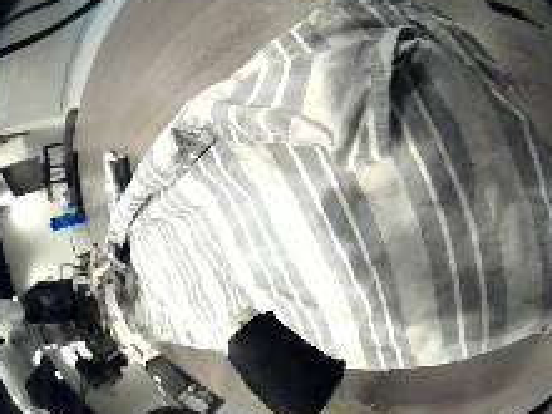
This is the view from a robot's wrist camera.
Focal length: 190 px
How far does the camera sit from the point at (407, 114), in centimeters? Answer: About 7.5 centimeters.
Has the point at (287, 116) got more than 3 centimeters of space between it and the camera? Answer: Yes.
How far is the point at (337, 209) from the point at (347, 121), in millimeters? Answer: About 50 millimeters.
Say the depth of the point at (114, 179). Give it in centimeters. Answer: About 23.1 centimeters.
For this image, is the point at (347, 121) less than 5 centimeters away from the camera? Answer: No.
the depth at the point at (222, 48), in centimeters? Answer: About 13.4 centimeters.
